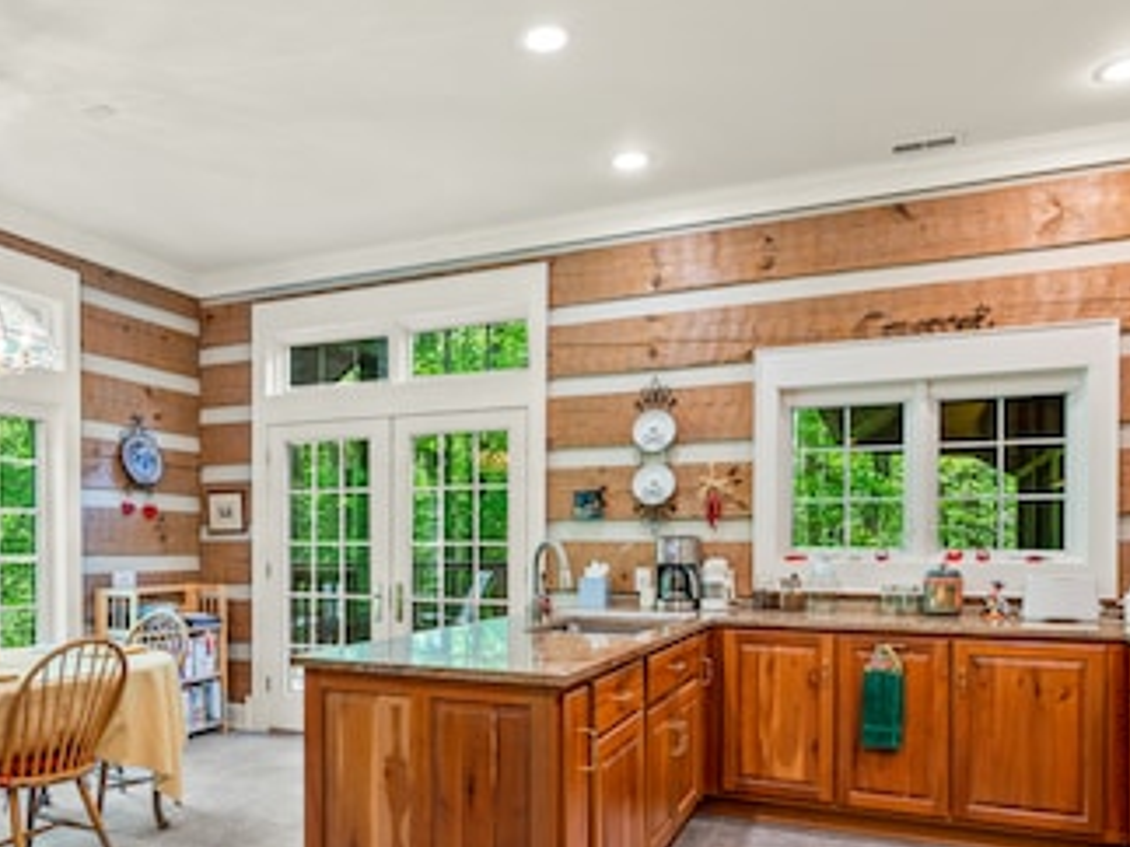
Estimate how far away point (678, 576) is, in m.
4.648
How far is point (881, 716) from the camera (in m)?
3.836
